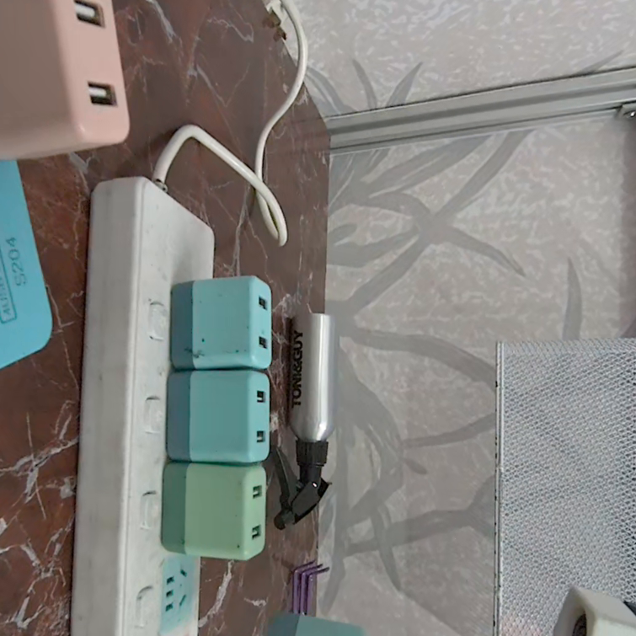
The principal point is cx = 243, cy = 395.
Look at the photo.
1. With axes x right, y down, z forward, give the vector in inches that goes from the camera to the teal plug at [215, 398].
[-0.5, 0.0, 10.7]
